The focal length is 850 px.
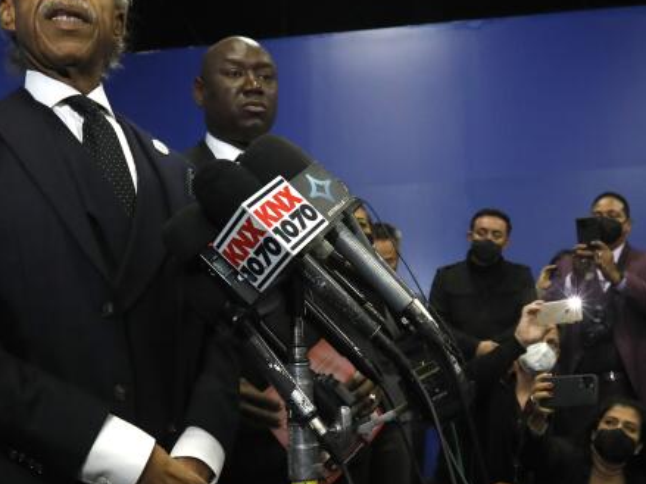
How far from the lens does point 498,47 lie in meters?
5.99

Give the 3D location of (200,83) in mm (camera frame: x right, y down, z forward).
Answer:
(-278, -357, 1983)

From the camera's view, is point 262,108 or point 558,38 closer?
point 262,108

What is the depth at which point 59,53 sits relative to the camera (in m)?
1.29

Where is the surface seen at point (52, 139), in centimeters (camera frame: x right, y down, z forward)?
(-38, -14, 122)

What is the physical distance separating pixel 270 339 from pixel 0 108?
0.56 m

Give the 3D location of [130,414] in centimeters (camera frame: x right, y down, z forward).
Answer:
(-26, 23, 113)

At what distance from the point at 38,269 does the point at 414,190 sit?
193 inches

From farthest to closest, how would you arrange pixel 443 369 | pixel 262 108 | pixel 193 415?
pixel 262 108 → pixel 193 415 → pixel 443 369

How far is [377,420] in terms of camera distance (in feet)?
3.27

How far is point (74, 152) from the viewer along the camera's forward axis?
1.22 meters

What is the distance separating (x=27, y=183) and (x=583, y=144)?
520cm

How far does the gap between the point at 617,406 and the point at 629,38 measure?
3438 mm

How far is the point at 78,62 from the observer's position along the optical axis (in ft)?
4.27

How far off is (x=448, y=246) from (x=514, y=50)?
1.44 m

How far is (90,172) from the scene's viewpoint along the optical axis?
1.22 m

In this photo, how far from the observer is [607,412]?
3293mm

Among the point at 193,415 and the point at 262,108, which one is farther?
the point at 262,108

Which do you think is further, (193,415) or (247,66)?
(247,66)

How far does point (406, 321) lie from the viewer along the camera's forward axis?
944 mm

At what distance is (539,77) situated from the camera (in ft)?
19.5

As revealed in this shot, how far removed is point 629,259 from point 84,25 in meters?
3.96

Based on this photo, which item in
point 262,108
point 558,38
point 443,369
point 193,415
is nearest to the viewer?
point 443,369
